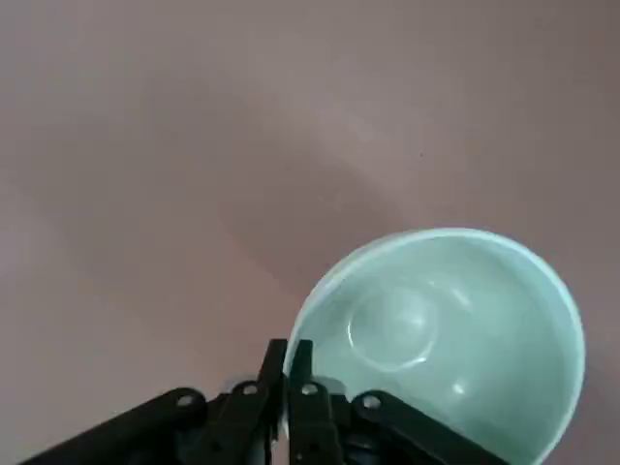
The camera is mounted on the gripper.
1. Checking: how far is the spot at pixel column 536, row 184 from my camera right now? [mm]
283
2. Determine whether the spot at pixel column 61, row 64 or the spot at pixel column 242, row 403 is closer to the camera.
spot at pixel column 242, row 403
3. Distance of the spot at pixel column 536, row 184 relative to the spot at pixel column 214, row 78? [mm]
305
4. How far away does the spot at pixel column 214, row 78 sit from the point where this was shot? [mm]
372
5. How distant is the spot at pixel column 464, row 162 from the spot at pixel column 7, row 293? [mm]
555
